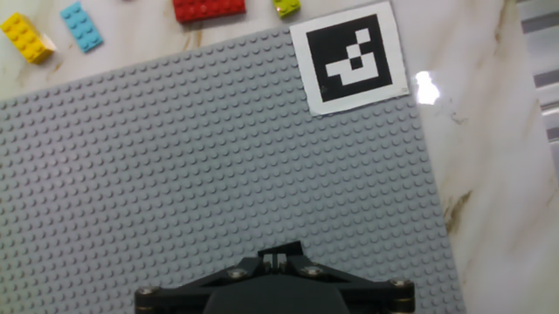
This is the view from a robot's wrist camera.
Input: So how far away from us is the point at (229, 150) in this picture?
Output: The point at (229, 150) appears at a camera distance of 283 mm.
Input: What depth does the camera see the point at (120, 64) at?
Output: The point at (120, 64) appears at a camera distance of 281 mm.
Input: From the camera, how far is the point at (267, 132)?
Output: The point at (267, 132) is at a depth of 281 mm.
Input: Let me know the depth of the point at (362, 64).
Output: The distance from the camera to the point at (362, 64) is 277 mm.
